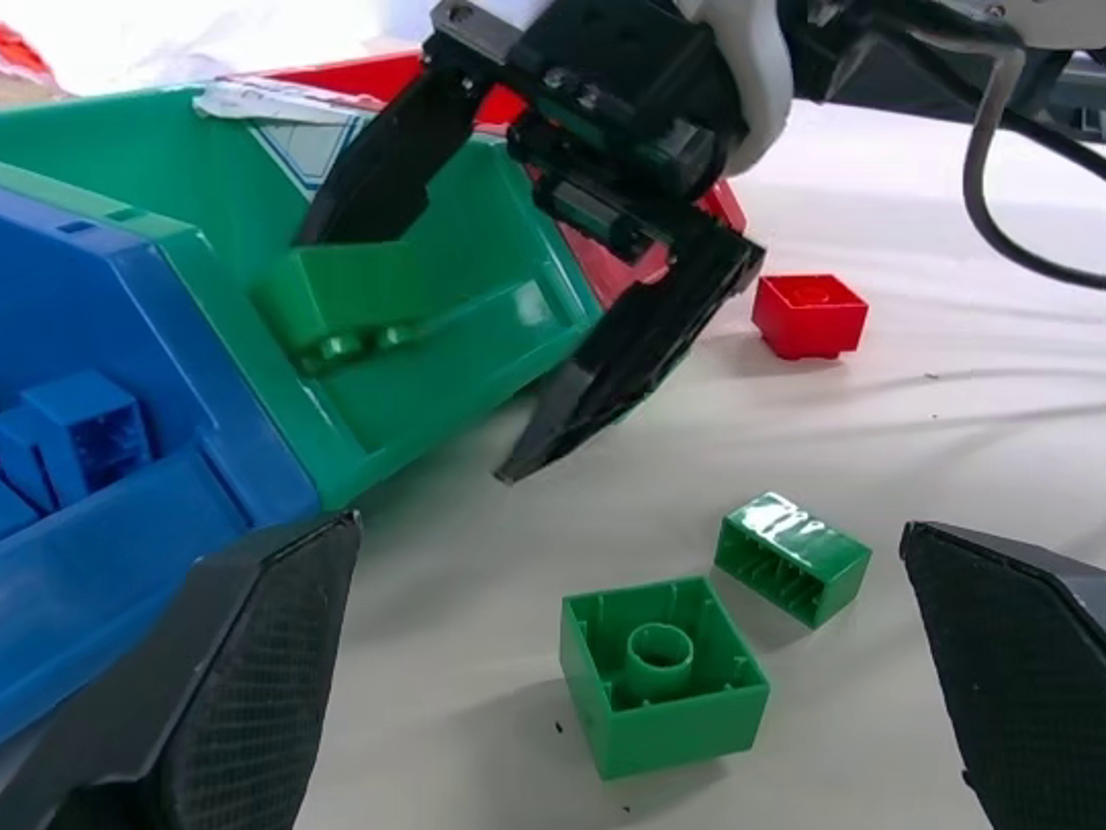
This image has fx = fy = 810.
The red block width (mm)? Leave out the unit.
42
